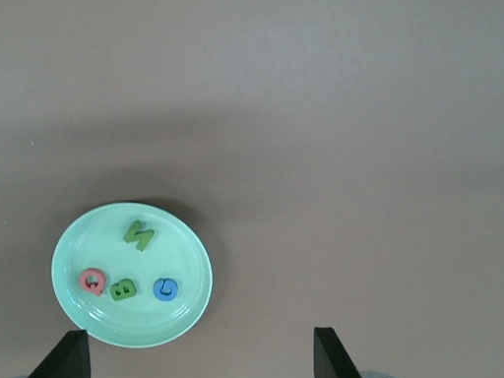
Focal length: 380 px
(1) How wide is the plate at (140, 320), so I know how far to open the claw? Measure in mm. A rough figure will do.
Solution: about 198 millimetres
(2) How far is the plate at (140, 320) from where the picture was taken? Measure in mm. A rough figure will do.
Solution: about 507 millimetres
